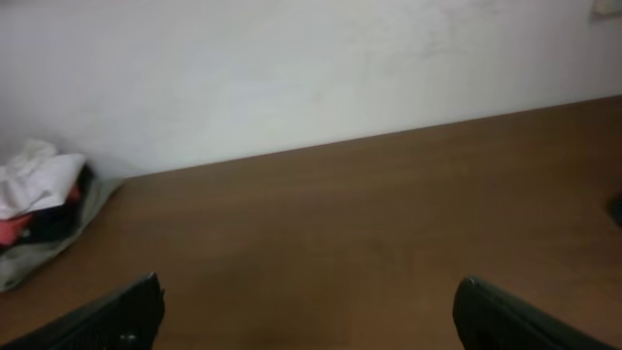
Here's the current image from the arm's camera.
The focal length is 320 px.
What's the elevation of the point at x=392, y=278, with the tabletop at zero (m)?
0.000

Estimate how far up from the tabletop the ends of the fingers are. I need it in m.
0.239

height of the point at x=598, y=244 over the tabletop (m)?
0.000

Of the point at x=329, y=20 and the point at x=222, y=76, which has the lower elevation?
point at x=222, y=76

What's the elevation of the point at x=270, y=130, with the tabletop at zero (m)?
0.051

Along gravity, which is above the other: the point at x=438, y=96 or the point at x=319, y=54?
point at x=319, y=54

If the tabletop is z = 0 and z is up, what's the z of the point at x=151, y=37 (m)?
0.262

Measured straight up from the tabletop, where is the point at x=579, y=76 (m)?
0.045

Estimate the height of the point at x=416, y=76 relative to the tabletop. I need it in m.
0.099

